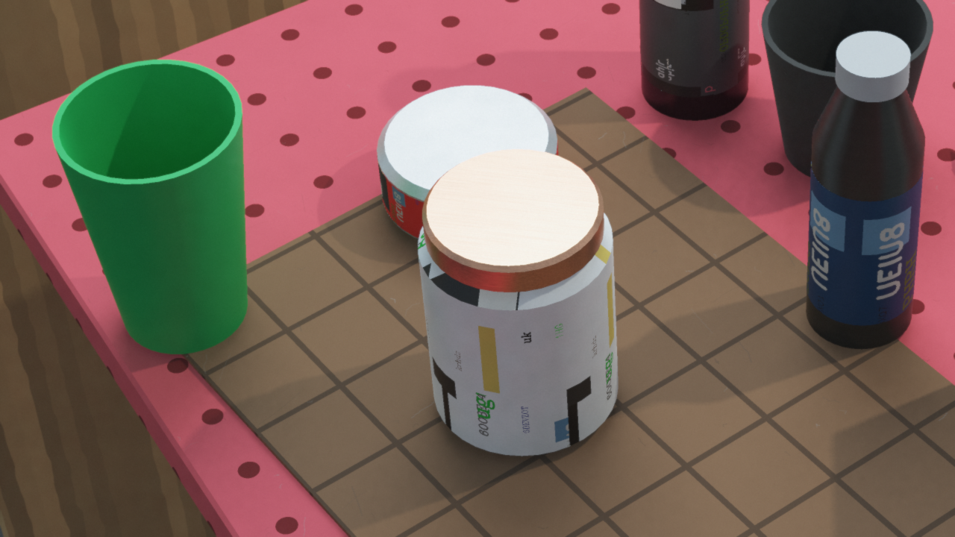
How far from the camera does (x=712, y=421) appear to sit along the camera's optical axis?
109.7 cm

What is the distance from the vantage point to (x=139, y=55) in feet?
4.975

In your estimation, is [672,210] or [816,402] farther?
[672,210]

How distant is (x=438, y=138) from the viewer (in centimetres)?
119.0

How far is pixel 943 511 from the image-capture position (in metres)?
1.052

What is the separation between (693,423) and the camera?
109.7 cm

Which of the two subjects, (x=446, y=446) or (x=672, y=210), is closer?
(x=446, y=446)

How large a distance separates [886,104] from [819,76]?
4.39 inches

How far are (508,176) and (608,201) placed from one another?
0.161m

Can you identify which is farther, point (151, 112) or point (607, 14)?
point (607, 14)

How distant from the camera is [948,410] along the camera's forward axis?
3.585 ft

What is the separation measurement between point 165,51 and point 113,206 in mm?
464

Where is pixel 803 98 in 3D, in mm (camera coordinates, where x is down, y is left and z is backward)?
(-78, -150, -1166)

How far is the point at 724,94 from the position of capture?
4.056ft

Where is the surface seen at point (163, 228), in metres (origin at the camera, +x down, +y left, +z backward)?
(-0.017, 0.134, -1.082)

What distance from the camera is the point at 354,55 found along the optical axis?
1.297 meters

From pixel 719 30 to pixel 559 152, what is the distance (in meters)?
0.097
